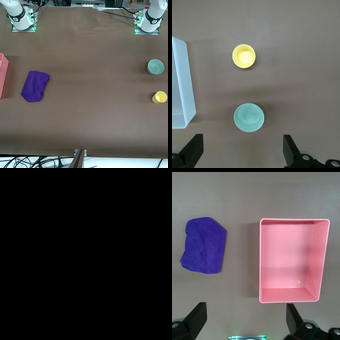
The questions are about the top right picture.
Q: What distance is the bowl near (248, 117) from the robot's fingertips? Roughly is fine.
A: It's 423 millimetres.
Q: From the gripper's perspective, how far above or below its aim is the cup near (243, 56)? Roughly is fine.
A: You need 142 millimetres up.
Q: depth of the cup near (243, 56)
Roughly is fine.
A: Around 524 millimetres.
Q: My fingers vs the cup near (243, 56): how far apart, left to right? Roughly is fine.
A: Just about 24 millimetres left.
